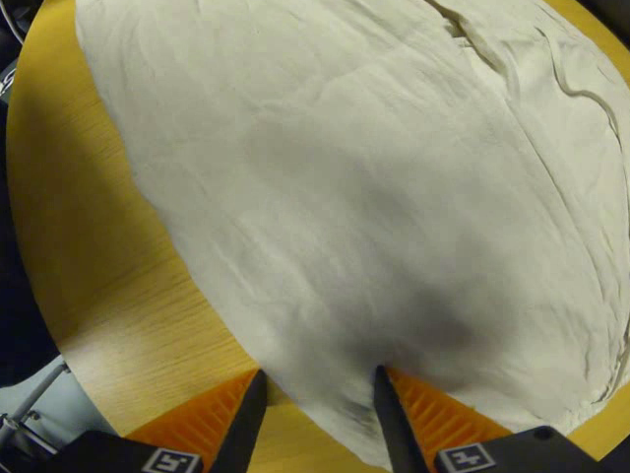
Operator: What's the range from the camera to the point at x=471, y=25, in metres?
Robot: Around 0.146m
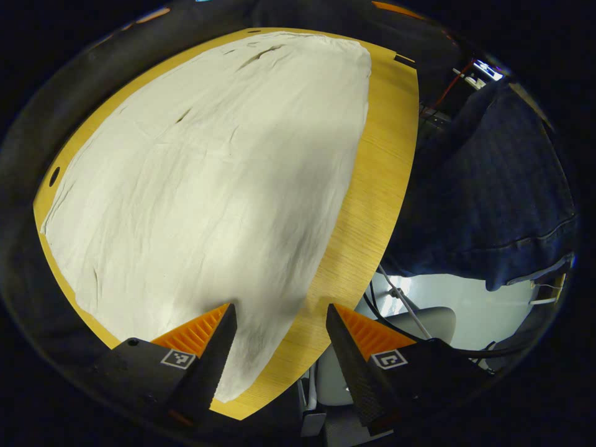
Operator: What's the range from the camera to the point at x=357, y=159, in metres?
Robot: Around 0.197m
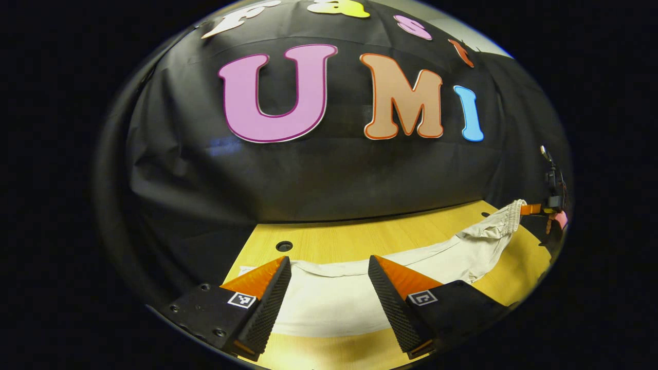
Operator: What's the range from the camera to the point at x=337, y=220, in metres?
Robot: Around 0.560m
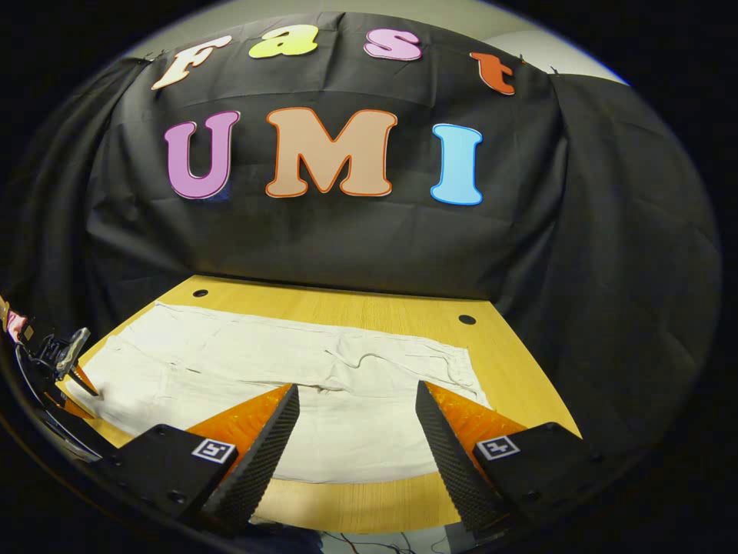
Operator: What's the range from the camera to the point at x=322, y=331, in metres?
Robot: Around 0.558m
